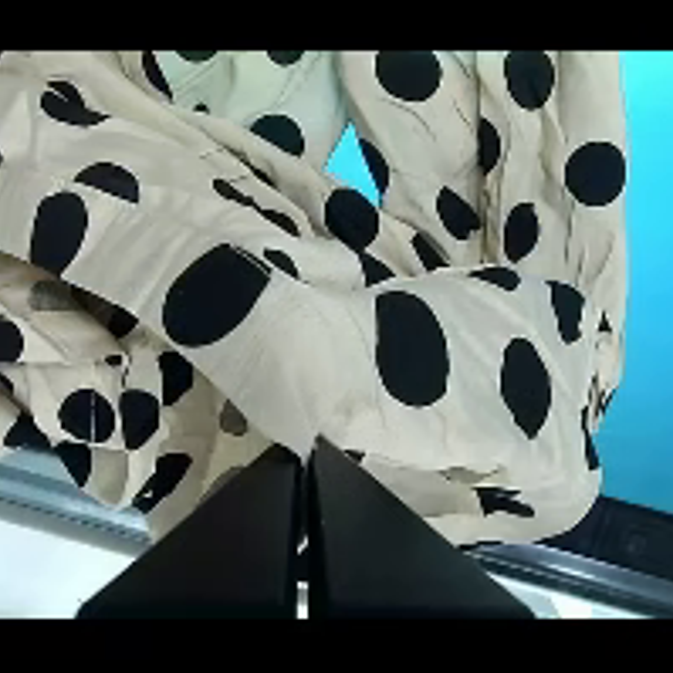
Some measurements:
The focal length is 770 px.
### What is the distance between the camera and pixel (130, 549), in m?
Roughly 0.440m from the viewpoint.

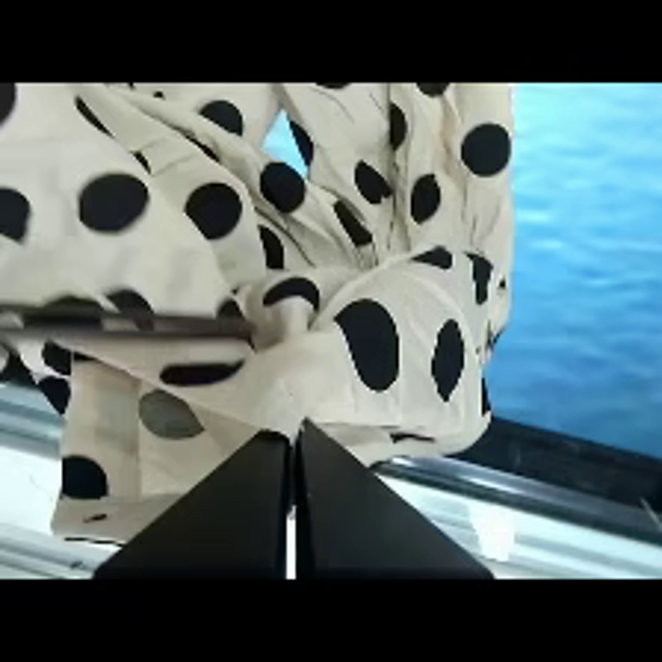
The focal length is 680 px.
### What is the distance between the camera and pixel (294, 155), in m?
Roughly 0.375m from the viewpoint.

